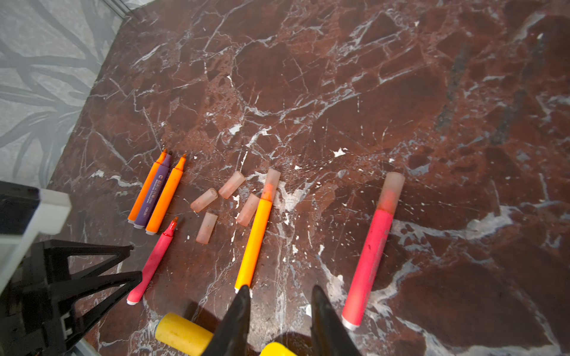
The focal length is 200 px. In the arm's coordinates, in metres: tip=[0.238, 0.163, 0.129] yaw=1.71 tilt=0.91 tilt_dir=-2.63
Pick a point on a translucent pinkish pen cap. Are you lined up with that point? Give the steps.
Translucent pinkish pen cap: at (394, 179)
Spot straight below the gripper: (327, 275)
Offset right in the image ≈ 0.072 m
Offset up in the image ≈ 0.077 m
Image right, in the arm's axes = (cos(yaw), sin(yaw)) = (cos(1.71), sin(1.71)) = (-0.139, 0.990)
Image up, in the arm's axes = (-sin(yaw), cos(yaw)) = (-0.990, -0.139)
Move = offset right × image right + offset up × image up = 0.072 × (-0.139, 0.990) + 0.077 × (-0.990, -0.139) = (-0.086, 0.061) m
New position = tip + move = (0.238, 0.163) + (-0.086, 0.061) = (0.152, 0.224) m
Distance to move = √((-0.086)² + 0.061²) = 0.105 m
Lined up (within 0.02 m)? 0.105 ≥ 0.02, so no
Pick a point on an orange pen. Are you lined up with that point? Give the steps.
Orange pen: at (167, 194)
Spot straight below the gripper: (327, 275)
Offset right in the image ≈ -0.226 m
Offset up in the image ≈ 0.101 m
Image right, in the arm's axes = (cos(yaw), sin(yaw)) = (cos(1.71), sin(1.71)) = (-0.139, 0.990)
Image up, in the arm's axes = (-sin(yaw), cos(yaw)) = (-0.990, -0.139)
Move = offset right × image right + offset up × image up = -0.226 × (-0.139, 0.990) + 0.101 × (-0.990, -0.139) = (-0.069, -0.238) m
New position = tip + move = (0.238, 0.163) + (-0.069, -0.238) = (0.169, -0.075) m
Distance to move = √((-0.069)² + (-0.238)²) = 0.248 m
Lined up (within 0.02 m)? 0.248 ≥ 0.02, so no
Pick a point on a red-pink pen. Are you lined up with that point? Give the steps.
Red-pink pen: at (151, 270)
Spot straight below the gripper: (327, 275)
Offset right in the image ≈ -0.238 m
Offset up in the image ≈ 0.003 m
Image right, in the arm's axes = (cos(yaw), sin(yaw)) = (cos(1.71), sin(1.71)) = (-0.139, 0.990)
Image up, in the arm's axes = (-sin(yaw), cos(yaw)) = (-0.990, -0.139)
Move = offset right × image right + offset up × image up = -0.238 × (-0.139, 0.990) + 0.003 × (-0.990, -0.139) = (0.030, -0.236) m
New position = tip + move = (0.238, 0.163) + (0.030, -0.236) = (0.268, -0.073) m
Distance to move = √(0.030² + (-0.236)²) = 0.238 m
Lined up (within 0.02 m)? 0.238 ≥ 0.02, so no
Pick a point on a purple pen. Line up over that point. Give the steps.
Purple pen: at (161, 176)
Spot straight below the gripper: (327, 275)
Offset right in the image ≈ -0.248 m
Offset up in the image ≈ 0.133 m
Image right, in the arm's axes = (cos(yaw), sin(yaw)) = (cos(1.71), sin(1.71)) = (-0.139, 0.990)
Image up, in the arm's axes = (-sin(yaw), cos(yaw)) = (-0.990, -0.139)
Move = offset right × image right + offset up × image up = -0.248 × (-0.139, 0.990) + 0.133 × (-0.990, -0.139) = (-0.097, -0.264) m
New position = tip + move = (0.238, 0.163) + (-0.097, -0.264) = (0.141, -0.101) m
Distance to move = √((-0.097)² + (-0.264)²) = 0.281 m
Lined up before moving (within 0.02 m)? 0.281 ≥ 0.02, so no
